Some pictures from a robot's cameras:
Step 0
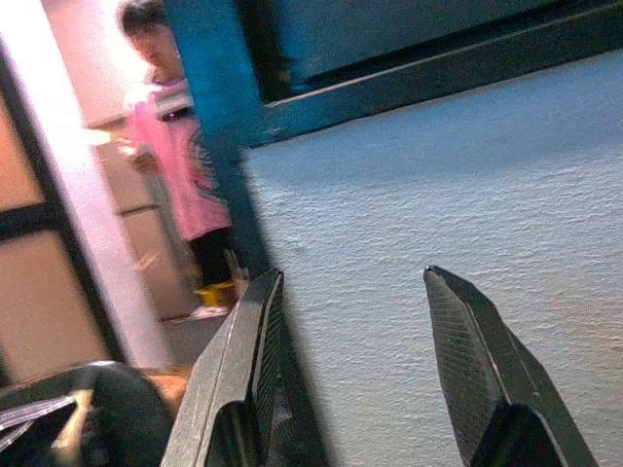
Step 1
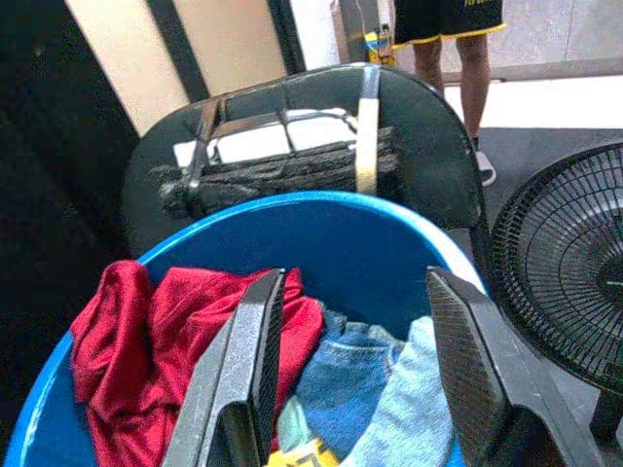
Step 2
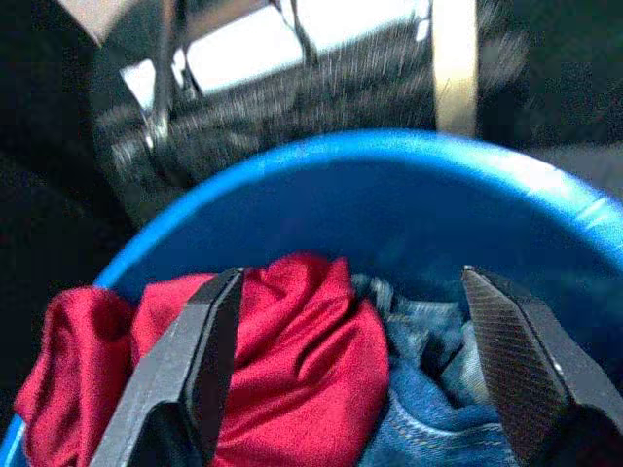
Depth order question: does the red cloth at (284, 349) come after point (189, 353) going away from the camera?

yes

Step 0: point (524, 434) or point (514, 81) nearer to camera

point (524, 434)

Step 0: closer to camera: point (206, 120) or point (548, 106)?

point (548, 106)

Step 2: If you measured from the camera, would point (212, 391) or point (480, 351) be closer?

point (212, 391)

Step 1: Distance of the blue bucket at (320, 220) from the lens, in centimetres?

35.9 centimeters

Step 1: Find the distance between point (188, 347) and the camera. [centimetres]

31.9 centimeters

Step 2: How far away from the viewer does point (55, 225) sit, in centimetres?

40.5 centimeters

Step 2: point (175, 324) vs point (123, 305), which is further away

point (123, 305)

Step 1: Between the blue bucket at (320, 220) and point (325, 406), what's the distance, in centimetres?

15.6 centimeters

